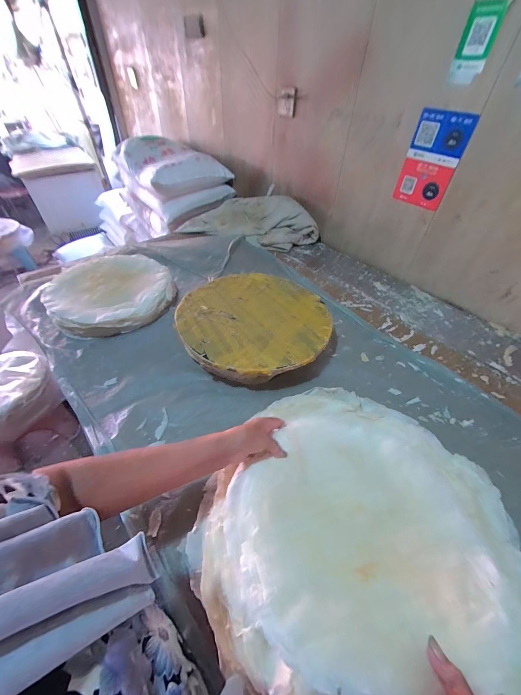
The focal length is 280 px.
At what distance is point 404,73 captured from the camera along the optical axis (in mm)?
790

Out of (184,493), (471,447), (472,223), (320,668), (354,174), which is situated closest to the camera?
(320,668)

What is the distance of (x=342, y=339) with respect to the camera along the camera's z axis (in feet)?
2.685

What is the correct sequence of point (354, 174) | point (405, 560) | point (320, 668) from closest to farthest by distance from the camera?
point (320, 668), point (405, 560), point (354, 174)

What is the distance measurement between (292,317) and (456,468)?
49.0 cm

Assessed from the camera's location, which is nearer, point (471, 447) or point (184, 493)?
point (184, 493)

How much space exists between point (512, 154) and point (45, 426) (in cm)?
200.6

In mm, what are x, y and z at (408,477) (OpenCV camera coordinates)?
(259, 228, 482)

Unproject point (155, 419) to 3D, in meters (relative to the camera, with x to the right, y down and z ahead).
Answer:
(-0.234, 0.161, 0.614)

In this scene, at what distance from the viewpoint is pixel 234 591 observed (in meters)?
0.391

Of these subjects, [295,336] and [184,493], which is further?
[295,336]

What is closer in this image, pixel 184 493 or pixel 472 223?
pixel 184 493

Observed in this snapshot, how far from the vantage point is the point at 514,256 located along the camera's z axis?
2.607 feet

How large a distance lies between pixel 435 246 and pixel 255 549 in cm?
104.0

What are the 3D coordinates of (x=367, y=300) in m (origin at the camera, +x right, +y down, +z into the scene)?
(0.378, -0.166, 0.971)

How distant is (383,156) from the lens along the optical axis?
3.105 feet

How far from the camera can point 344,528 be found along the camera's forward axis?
42.5cm

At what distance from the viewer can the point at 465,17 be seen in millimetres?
669

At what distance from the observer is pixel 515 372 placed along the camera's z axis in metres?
0.760

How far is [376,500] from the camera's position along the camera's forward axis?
45.7 cm

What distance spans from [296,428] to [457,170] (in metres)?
0.889

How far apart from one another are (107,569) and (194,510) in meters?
0.304

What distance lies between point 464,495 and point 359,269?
861 mm
